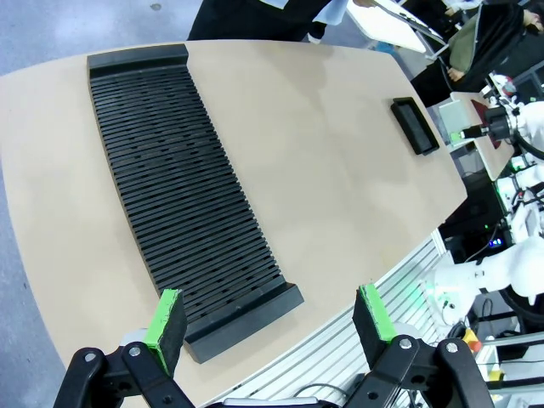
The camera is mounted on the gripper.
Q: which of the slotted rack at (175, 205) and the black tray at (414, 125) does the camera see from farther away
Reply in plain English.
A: The black tray, I'd say.
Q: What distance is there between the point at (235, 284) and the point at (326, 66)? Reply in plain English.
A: approx 60.1 centimeters
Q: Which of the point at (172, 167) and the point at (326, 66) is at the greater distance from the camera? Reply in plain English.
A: The point at (326, 66) is farther.
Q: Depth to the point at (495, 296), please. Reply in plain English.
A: About 231.9 centimeters from the camera.
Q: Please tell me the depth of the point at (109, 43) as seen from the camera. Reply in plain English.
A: About 135.4 centimeters from the camera.
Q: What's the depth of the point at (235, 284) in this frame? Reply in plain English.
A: Estimated at 40.9 centimeters.
